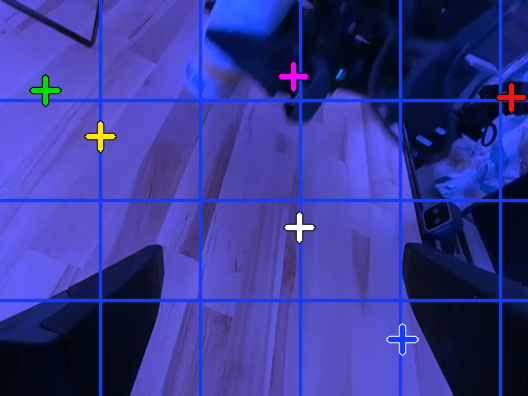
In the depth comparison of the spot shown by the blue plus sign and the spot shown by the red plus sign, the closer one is the spot shown by the blue plus sign.
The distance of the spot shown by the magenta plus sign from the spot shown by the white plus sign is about 7.1 inches.
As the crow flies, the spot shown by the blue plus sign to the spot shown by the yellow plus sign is 15.6 inches.
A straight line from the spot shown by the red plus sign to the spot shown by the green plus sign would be 35.0 inches long.
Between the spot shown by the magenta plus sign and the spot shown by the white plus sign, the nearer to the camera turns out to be the spot shown by the magenta plus sign.
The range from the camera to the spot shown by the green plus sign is 13.9 inches.
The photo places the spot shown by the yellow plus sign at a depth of 14.0 inches.
